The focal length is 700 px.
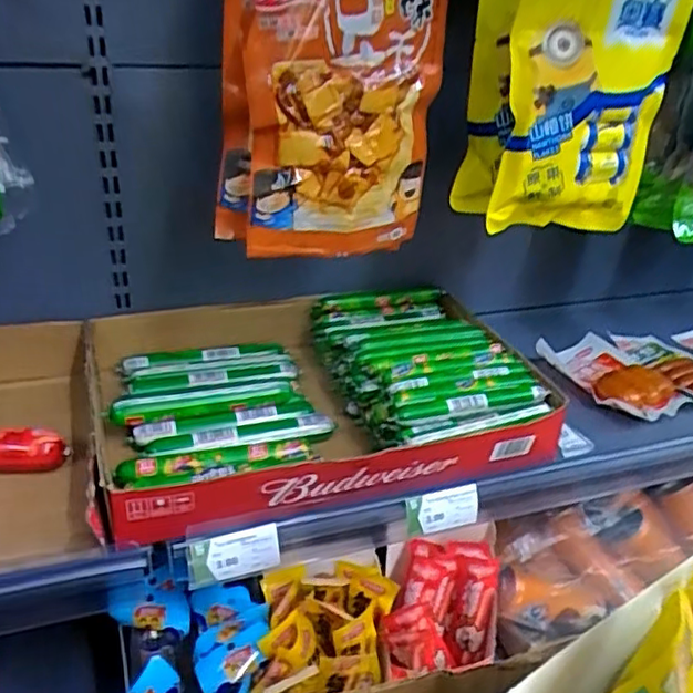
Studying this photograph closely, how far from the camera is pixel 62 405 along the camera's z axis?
0.762m

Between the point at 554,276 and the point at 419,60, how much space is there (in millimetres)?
472

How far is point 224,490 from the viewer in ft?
1.772

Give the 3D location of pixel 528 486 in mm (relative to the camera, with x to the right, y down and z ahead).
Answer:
(174, 134, 668)

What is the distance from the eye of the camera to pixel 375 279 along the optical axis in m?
0.833

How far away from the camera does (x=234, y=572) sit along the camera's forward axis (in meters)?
0.579

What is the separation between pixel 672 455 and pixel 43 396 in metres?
0.663

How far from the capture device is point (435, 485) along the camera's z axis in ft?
2.055

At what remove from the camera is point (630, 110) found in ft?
1.927

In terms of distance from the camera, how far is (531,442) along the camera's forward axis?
2.089ft

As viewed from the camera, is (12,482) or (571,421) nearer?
(12,482)

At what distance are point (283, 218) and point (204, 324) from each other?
0.940 ft

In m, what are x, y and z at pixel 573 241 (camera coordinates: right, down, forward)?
(0.290, -0.133, 0.888)

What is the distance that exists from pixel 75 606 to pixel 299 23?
462 mm

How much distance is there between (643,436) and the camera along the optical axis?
718 millimetres

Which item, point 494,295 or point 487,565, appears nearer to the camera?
point 487,565

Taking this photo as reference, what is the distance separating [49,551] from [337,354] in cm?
34.5

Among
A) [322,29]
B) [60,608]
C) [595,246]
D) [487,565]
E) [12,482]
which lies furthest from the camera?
[595,246]

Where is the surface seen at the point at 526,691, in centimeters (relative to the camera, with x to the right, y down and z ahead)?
(7.0, 13.5, 27.3)

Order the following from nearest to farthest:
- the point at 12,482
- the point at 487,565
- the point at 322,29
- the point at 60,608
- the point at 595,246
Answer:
the point at 322,29 < the point at 60,608 < the point at 12,482 < the point at 487,565 < the point at 595,246

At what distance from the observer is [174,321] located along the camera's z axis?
2.533 feet

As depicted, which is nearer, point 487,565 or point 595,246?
point 487,565

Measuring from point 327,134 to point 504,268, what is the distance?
435mm
